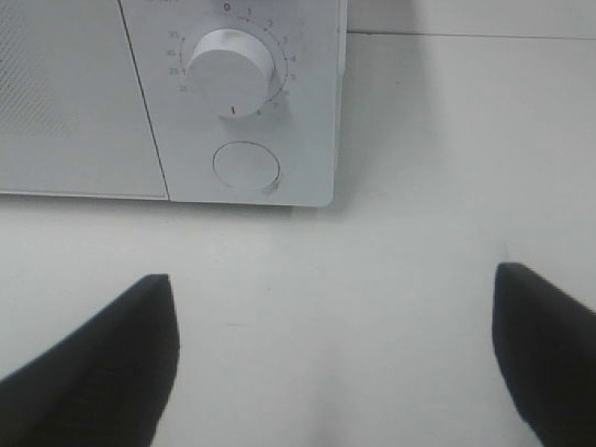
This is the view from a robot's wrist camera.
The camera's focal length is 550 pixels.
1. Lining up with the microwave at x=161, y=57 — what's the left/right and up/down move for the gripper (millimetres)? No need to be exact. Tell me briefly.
Move 72 millimetres to the left and 28 millimetres up to align with the microwave at x=161, y=57.
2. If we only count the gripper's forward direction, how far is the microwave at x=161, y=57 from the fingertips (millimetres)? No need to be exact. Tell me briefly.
Roughly 151 millimetres ahead of the tips.
